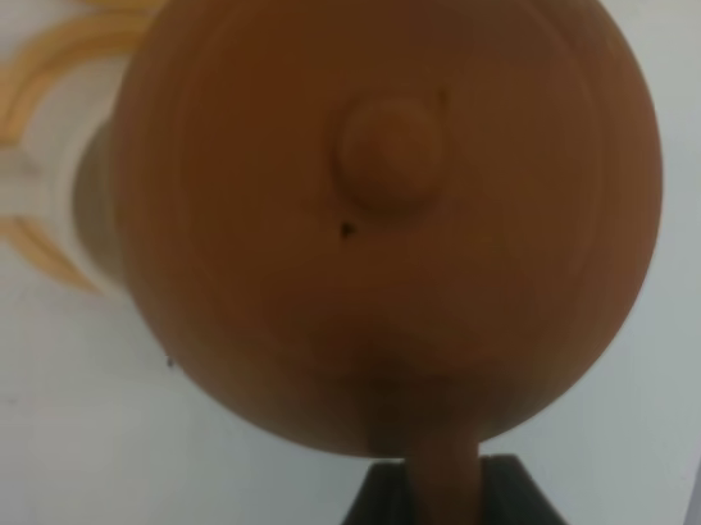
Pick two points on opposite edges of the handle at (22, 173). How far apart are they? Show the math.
Physical size ≈ 1.5 cm
Opposite edges: (22, 151), (22, 214)
Apparent size = 214 - 151 = 63 px
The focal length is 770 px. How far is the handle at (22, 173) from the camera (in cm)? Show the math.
Distance from the camera = focal length · physical size / apparent size = 770 · 1.5 / 63 = 18.3 cm
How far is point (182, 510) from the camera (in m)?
0.26
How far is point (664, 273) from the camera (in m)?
0.40
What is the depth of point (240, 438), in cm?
26.5
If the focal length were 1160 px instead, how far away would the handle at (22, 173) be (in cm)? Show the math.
Distance from the camera = focal length · physical size / apparent size = 1160 · 1.5 / 63 = 27.6 cm
